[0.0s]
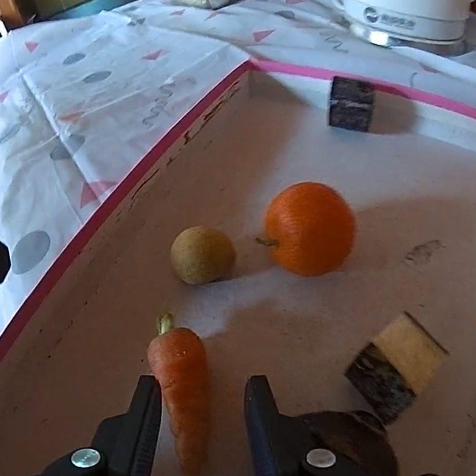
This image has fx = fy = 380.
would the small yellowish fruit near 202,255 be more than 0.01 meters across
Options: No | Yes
Yes

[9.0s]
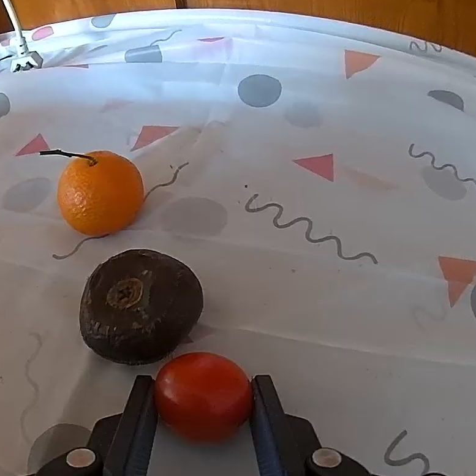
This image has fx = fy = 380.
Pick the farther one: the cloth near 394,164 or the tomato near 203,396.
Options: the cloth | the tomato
the cloth

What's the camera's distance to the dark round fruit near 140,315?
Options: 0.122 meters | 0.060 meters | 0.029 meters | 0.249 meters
0.122 meters

